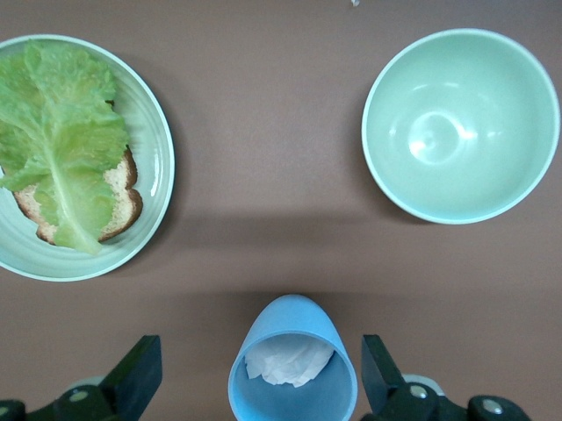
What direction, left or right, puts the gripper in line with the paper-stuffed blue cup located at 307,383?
right

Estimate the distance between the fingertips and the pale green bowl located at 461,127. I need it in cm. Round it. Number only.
23

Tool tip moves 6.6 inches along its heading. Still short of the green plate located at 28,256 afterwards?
no

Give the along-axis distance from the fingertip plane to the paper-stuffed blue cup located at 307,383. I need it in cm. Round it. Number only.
10

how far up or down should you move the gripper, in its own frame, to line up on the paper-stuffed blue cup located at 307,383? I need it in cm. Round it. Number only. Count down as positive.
9

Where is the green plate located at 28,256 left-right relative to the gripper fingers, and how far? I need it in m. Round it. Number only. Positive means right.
-0.21

